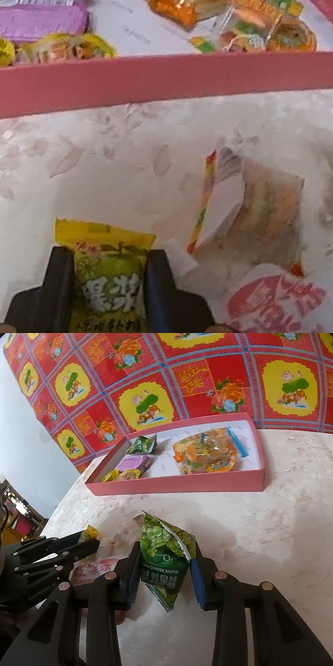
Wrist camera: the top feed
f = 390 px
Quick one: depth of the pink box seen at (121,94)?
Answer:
7.2 inches
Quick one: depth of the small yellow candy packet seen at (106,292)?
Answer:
4.3 inches
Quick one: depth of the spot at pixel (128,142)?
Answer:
7.0 inches
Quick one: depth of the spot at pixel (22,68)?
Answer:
6.0 inches
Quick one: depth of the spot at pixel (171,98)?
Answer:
7.8 inches
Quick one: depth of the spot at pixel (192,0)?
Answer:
9.1 inches
